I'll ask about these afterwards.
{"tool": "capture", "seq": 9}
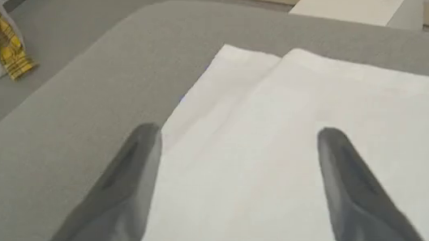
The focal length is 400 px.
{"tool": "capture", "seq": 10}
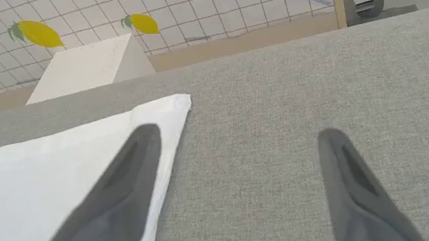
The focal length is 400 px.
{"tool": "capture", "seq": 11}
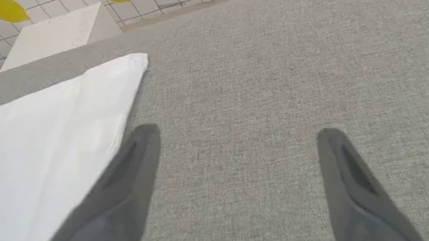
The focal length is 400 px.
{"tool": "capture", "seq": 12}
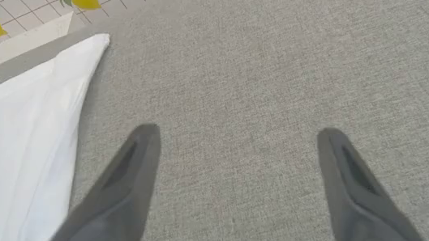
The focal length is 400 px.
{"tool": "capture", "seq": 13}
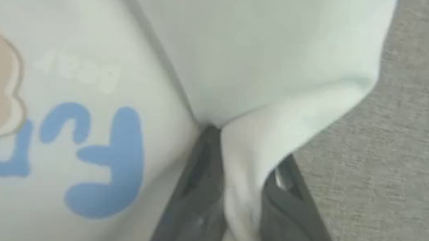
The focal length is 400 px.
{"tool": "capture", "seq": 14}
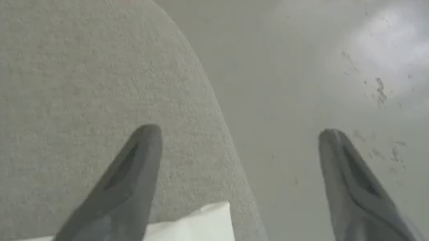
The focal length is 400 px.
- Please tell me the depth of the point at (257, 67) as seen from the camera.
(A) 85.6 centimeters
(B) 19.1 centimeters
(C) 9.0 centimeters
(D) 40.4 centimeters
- A
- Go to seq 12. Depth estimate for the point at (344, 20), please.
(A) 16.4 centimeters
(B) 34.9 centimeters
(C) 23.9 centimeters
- C
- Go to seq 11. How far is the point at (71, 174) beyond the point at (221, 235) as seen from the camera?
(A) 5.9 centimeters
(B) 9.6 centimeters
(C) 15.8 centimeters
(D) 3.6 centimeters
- A
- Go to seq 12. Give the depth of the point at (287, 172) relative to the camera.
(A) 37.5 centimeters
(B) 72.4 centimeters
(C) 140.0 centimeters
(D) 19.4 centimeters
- D
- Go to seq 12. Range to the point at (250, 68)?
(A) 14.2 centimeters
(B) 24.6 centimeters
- B
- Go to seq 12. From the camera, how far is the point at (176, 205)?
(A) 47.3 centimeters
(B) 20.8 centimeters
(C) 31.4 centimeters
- B
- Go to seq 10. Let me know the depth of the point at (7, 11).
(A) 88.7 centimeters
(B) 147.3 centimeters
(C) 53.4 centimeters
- A
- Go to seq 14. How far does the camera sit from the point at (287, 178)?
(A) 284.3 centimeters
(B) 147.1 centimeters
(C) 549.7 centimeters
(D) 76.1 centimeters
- D
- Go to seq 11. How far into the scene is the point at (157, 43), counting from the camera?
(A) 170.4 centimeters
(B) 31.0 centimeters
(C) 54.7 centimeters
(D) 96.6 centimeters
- B
